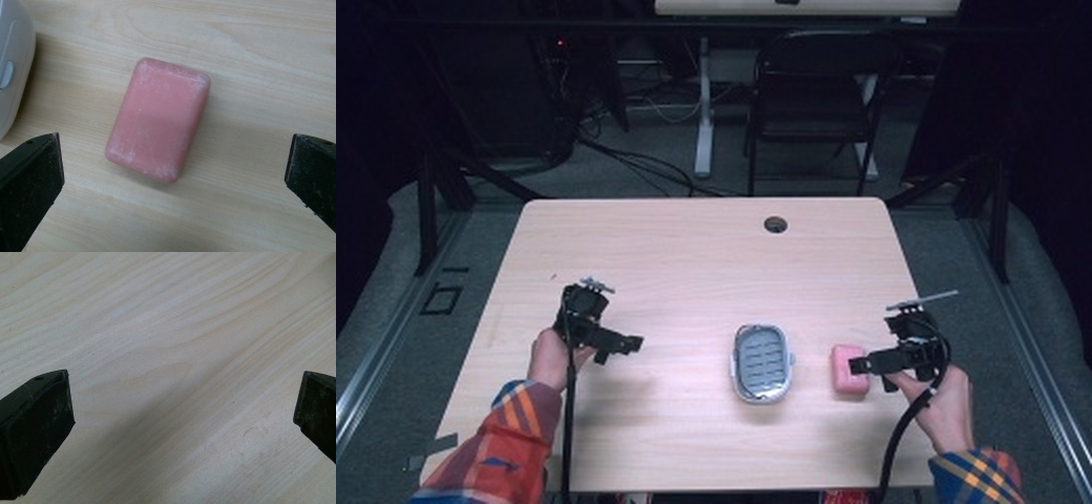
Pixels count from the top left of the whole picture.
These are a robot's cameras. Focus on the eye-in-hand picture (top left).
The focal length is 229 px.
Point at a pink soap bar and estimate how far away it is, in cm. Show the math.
Position in the image: (158, 119)
Endpoints: (139, 171), (177, 65)
Size in the image = sqrt((177 - 139)^2 + (171 - 65)^2) = 113 px
Actual size: about 7.2 cm
Distance from the camera = focal length * actual size / size in the image = 229 * 7.2 / 113 = 14.6 cm
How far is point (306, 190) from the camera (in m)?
0.081
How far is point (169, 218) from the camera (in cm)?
16.6
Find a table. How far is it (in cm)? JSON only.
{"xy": [267, 47], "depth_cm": 16.8}
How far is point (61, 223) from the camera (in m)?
0.181
